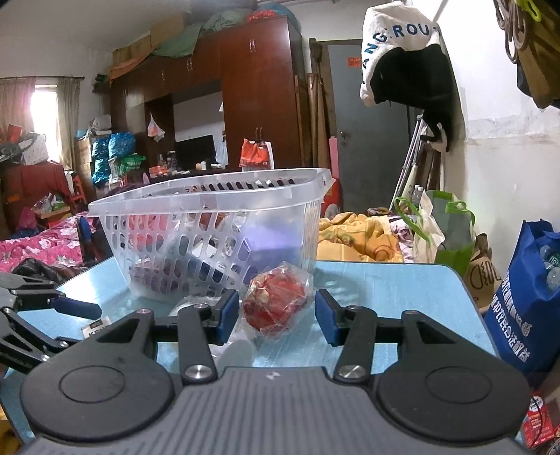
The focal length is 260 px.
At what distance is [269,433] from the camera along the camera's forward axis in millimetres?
40

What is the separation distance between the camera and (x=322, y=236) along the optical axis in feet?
3.455

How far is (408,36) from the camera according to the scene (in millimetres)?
934

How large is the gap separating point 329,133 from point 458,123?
181.8cm

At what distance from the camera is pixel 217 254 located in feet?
0.769

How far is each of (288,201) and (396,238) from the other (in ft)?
3.105

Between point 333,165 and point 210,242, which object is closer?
point 210,242

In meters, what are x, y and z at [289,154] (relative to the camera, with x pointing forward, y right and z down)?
(2.444, 0.124, -0.760)

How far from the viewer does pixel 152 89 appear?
2.676m

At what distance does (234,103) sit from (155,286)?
2.588 metres

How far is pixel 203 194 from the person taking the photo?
0.664ft

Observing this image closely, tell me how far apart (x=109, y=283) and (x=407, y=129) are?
2.798m

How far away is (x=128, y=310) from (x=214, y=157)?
295.8 centimetres

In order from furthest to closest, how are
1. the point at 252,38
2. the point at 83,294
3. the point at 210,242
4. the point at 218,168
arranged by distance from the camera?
the point at 218,168 → the point at 252,38 → the point at 83,294 → the point at 210,242

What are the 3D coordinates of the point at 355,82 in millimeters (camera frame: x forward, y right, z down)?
(2284, 804, -1554)

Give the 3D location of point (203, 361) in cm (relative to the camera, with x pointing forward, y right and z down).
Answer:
(6.1, -1.9, 3.4)

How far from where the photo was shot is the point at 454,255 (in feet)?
1.945

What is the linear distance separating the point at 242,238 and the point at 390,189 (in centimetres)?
264.1

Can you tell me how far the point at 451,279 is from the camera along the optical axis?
27.1cm

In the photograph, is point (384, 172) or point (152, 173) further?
point (152, 173)

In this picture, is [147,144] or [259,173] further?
[147,144]

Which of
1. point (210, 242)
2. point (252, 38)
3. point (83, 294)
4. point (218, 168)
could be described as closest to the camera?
point (210, 242)

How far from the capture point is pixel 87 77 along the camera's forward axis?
2695 mm
